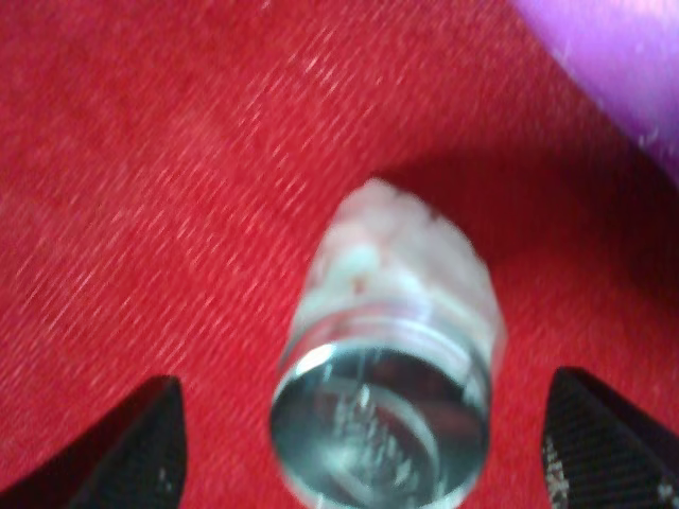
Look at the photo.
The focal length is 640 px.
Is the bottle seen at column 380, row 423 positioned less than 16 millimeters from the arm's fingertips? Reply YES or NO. NO
